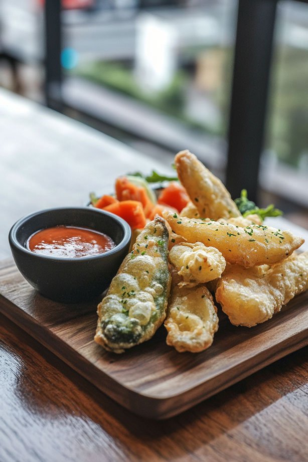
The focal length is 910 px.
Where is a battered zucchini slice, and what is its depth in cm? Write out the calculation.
Pixel: (136, 293)
Edge pixels: (114, 352), (163, 220)
Size in the image = sqrt((163 - 114)^2 + (352 - 220)^2) = 141 px
True size: about 9.5 cm
Depth = focal length * true size / size in the image = 910 * 9.5 / 141 = 61.3 cm
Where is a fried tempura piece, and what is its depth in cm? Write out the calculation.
Pixel: (238, 240)
Edge pixels: (164, 217), (297, 248)
Size in the image = sqrt((297 - 164)^2 + (248 - 217)^2) = 137 px
True size: about 9.7 cm
Depth = focal length * true size / size in the image = 910 * 9.7 / 137 = 64.4 cm
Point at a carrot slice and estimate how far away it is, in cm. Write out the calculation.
Pixel: (129, 212)
Edge pixels: (107, 205), (145, 220)
Size in the image = sqrt((145 - 107)^2 + (220 - 205)^2) = 41 px
True size: about 3.3 cm
Depth = focal length * true size / size in the image = 910 * 3.3 / 41 = 73.2 cm
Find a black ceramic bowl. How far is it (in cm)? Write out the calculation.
Pixel: (69, 269)
Edge pixels: (14, 258), (129, 247)
Size in the image = sqrt((129 - 14)^2 + (258 - 247)^2) = 116 px
True size: about 8.2 cm
Depth = focal length * true size / size in the image = 910 * 8.2 / 116 = 64.3 cm
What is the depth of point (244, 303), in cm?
62.0
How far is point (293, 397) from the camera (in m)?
0.608
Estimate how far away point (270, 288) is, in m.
0.646
